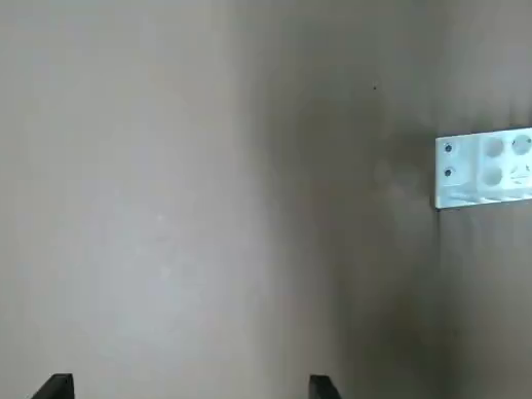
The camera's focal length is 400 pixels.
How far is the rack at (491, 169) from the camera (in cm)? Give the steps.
Actual span ≈ 9.8 cm
Edge pixels: (484, 133), (492, 202)
Span in pixels = √((492 − 484)² + (202 − 133)²) = 69 px
Depth = focal length × actual span / span in pixels = 400 × 9.8 / 69 = 56.8 cm
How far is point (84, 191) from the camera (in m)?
0.569
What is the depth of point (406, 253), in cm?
59.2
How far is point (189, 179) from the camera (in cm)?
56.5
